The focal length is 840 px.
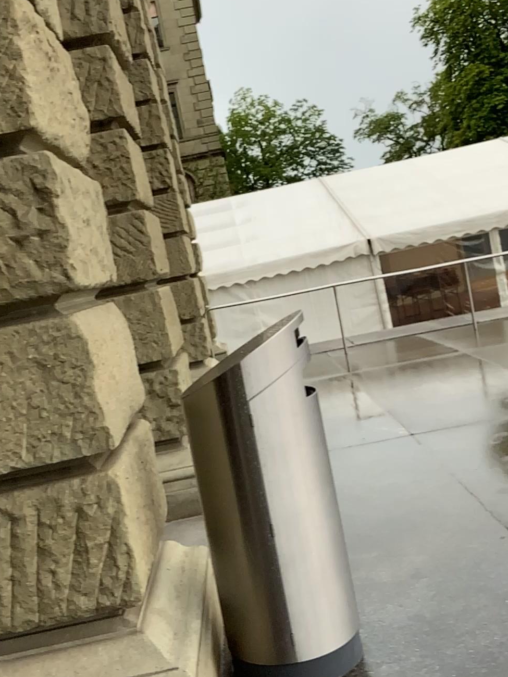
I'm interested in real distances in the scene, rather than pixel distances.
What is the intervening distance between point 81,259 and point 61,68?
30.3 inches

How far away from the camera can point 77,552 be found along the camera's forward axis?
2.64 m

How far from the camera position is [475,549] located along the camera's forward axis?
382cm

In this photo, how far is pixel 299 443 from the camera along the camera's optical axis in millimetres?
2936

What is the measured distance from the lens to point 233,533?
299 centimetres

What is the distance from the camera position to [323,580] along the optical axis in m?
2.98

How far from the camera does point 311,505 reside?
2.97 m

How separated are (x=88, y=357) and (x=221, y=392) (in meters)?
0.47

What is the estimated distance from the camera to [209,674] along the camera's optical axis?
9.35ft

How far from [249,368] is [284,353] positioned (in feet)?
0.49

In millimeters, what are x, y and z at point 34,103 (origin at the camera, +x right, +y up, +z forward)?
(-693, 741, 2631)

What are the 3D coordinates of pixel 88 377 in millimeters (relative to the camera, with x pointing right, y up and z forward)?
(-516, -121, 2623)

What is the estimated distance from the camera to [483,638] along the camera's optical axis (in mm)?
2994

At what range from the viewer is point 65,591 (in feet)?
8.69

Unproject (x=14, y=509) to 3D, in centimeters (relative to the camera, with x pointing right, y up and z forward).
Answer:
(-74, -53, 262)
